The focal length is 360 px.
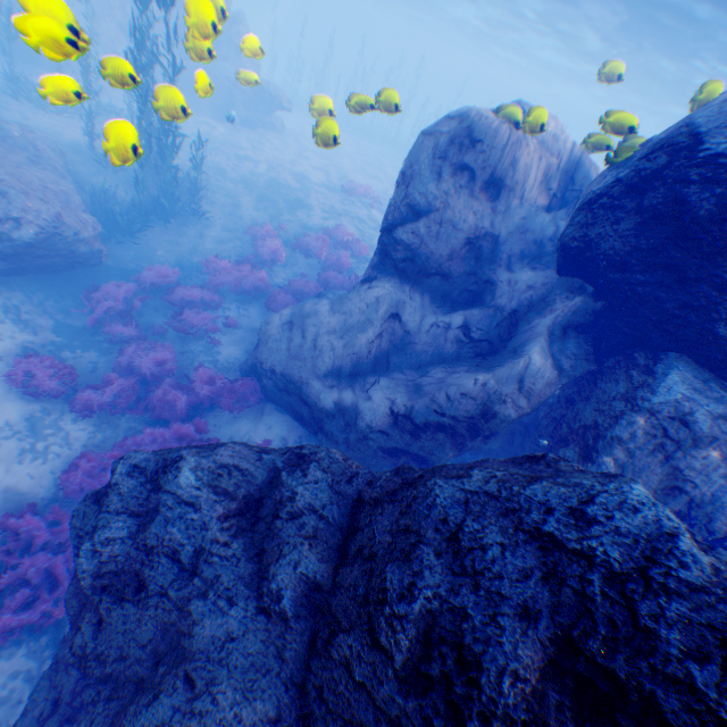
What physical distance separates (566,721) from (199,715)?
2701mm

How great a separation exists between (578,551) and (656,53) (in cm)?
3325

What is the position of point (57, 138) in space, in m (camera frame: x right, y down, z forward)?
(-12.35, -9.10, 14.66)

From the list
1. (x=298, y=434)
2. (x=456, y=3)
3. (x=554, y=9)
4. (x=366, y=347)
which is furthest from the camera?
(x=456, y=3)

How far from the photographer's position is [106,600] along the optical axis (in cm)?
375

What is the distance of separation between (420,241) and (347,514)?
623cm

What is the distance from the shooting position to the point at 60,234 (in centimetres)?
1036

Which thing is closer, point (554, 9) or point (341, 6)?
point (554, 9)

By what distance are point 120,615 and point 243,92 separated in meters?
29.9

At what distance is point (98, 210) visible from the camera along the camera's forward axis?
43.7 ft

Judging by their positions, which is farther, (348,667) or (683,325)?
(683,325)

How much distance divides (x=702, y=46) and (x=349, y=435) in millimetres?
27297

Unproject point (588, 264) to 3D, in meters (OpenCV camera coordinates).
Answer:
(3.85, -1.70, 6.20)

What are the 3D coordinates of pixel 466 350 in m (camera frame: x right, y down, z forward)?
(2.38, -0.30, 8.43)

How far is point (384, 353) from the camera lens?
8711mm

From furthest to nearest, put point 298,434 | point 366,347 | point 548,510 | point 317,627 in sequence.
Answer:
point 298,434 > point 366,347 > point 317,627 > point 548,510

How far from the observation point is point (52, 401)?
8.95 m

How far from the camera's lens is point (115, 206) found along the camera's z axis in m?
14.2

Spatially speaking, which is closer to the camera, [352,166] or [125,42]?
[125,42]

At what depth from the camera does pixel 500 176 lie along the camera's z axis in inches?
313

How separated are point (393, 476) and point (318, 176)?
23600mm

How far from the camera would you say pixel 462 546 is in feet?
8.77

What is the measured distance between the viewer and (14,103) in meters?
15.6
